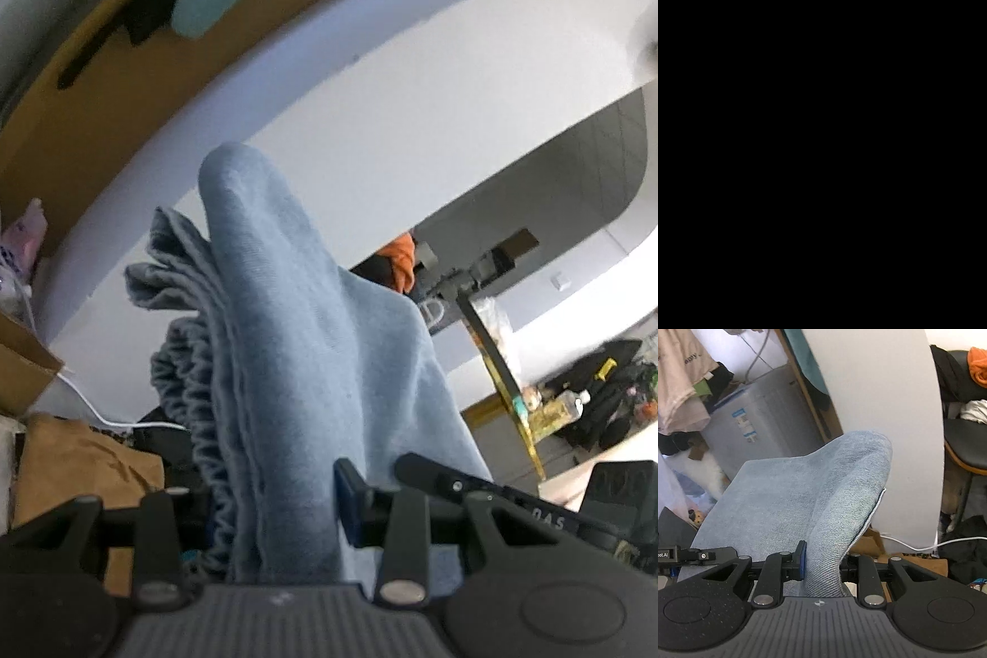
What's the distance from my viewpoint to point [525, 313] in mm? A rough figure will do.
1907 millimetres
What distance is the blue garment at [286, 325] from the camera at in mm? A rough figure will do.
121 millimetres
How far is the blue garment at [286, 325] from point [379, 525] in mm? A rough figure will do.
61 millimetres
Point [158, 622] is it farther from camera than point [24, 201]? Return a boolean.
false
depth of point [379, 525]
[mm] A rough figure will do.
93 millimetres
